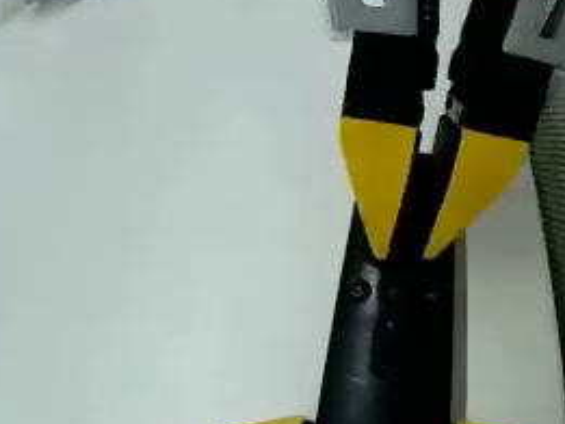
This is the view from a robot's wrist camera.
> The long black remote control located at (x=386, y=377) — depth, in metres? Use a full sentence.
The depth of the long black remote control located at (x=386, y=377) is 0.129 m.
> Estimate the camera's range to the white table located at (x=63, y=202). (Unit: metres) Use a full sentence.
The distance from the camera to the white table located at (x=63, y=202) is 0.223 m.
> which of the spot at (x=133, y=204) and the spot at (x=72, y=403) does the camera see from farther away
Use a full sentence.
Out of the spot at (x=133, y=204) and the spot at (x=72, y=403), the one further from the camera is the spot at (x=133, y=204).
> please estimate depth for the spot at (x=386, y=290)
(Unit: metres) Use a full sentence.
Along the camera's viewing axis, the spot at (x=386, y=290) is 0.148 m out.
